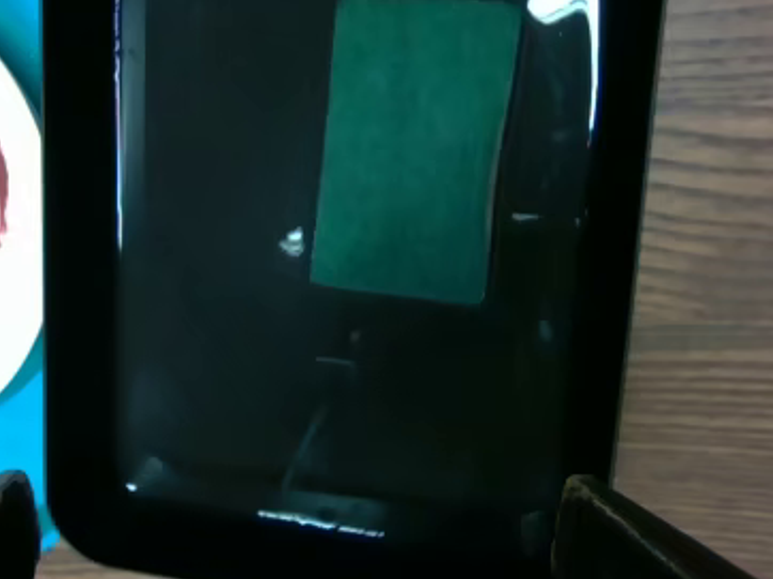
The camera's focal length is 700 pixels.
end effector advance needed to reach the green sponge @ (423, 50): 14.3 cm
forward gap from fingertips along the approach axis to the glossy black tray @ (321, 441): 13.7 cm
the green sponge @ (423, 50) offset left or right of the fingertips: right by 3.9 cm
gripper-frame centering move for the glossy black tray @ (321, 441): right by 1.0 cm, then down by 10.0 cm
